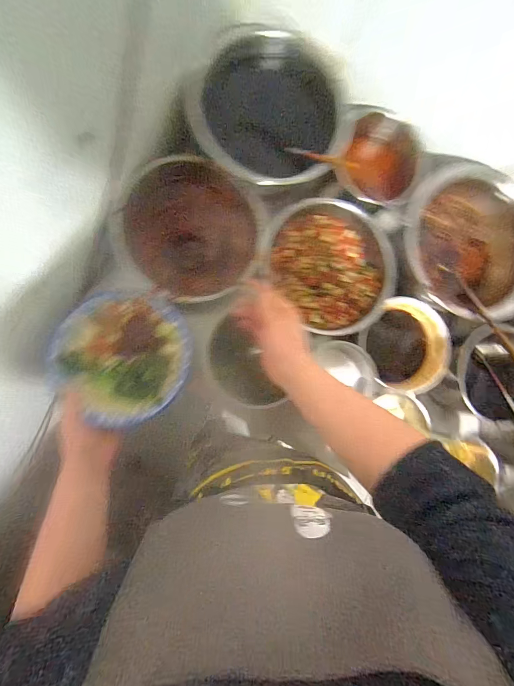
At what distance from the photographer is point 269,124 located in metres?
0.55

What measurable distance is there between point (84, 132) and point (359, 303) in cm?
50.0

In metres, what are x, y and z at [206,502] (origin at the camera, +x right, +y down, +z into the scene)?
(-0.045, 0.142, 0.283)

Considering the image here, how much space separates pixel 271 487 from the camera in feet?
1.05

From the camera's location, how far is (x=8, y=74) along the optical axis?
266mm

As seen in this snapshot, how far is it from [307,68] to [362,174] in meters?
0.19

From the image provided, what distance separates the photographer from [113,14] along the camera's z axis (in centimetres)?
33.0

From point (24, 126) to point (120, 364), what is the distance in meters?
0.30

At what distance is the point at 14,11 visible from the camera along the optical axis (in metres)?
0.25

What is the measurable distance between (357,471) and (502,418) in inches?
16.33

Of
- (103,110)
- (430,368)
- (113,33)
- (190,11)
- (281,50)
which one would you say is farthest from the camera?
(430,368)

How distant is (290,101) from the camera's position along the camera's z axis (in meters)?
0.54

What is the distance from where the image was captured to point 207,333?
51.2 cm

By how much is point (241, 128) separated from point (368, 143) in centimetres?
23.0

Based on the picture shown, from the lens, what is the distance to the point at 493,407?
0.60 meters

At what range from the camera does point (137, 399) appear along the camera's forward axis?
482 mm

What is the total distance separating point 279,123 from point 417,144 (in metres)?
0.25

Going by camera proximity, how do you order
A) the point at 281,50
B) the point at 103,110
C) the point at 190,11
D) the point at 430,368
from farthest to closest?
the point at 430,368 → the point at 281,50 → the point at 190,11 → the point at 103,110

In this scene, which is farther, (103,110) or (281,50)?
(281,50)

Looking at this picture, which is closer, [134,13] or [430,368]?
[134,13]

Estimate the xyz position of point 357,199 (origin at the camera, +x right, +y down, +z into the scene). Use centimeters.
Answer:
(18.3, -26.0, 57.5)

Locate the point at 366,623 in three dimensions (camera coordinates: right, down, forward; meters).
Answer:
(0.072, 0.185, 0.209)

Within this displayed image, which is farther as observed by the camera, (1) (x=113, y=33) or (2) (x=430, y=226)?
(2) (x=430, y=226)
